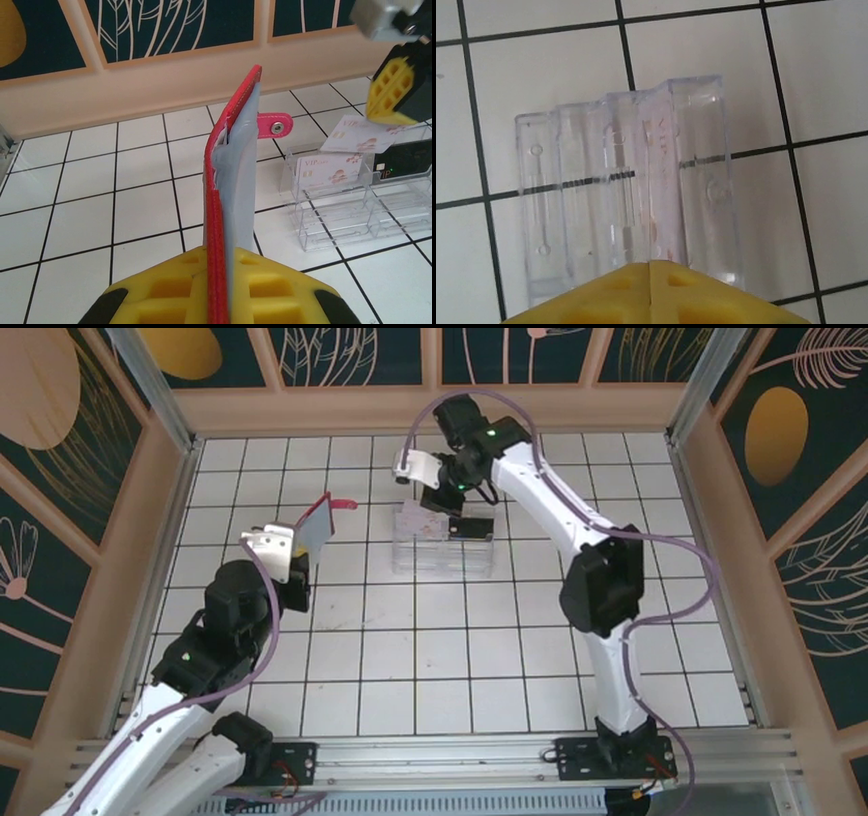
Q: Need depth of the spot at pixel [510, 236] from the camera. (in centimetres) Return JSON.
A: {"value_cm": 25.0}
Q: Need depth of the spot at pixel [782, 49] from the camera. (in centimetres) Return JSON.
A: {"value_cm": 28.1}
Q: Need depth of the spot at pixel [530, 244] from the camera. (in centimetres) Return JSON.
A: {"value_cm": 25.2}
Q: Need depth of the spot at pixel [616, 283] from the camera. (in centimetres) Return JSON.
A: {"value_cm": 8.0}
Q: Need depth of the spot at pixel [493, 173] from the camera. (in centimetres) Return JSON.
A: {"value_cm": 25.0}
Q: Need depth of the spot at pixel [569, 26] from the camera. (in centimetres) Return JSON.
A: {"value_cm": 25.8}
